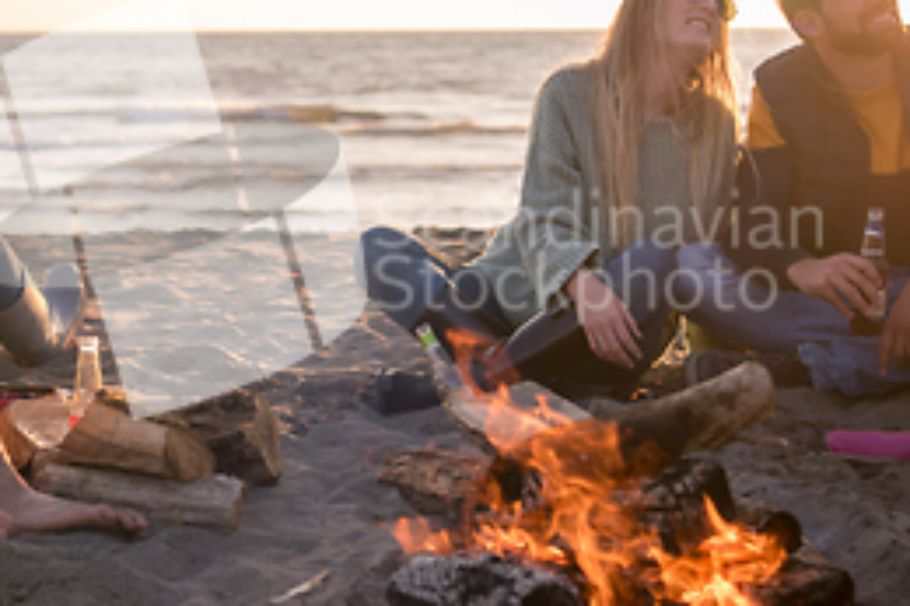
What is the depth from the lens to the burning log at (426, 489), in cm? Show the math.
Opposite edges: (380, 470), (477, 490)
Real size across the view ≈ 31.2 cm
Size in the image = √((477 − 380)² + (490 − 470)²) = 99 px
Focal length ≈ 1150 px
Depth = focal length × real size ÷ size in the image = 1150 × 31.2 ÷ 99 = 362.4 cm
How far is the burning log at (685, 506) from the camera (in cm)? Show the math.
Opposite edges: (645, 525), (725, 471)
Real size across the view ≈ 24.4 cm
Size in the image = √((725 − 645)² + (525 − 471)²) = 97 px
Depth = focal length × real size ÷ size in the image = 1150 × 24.4 ÷ 97 = 289.3 cm
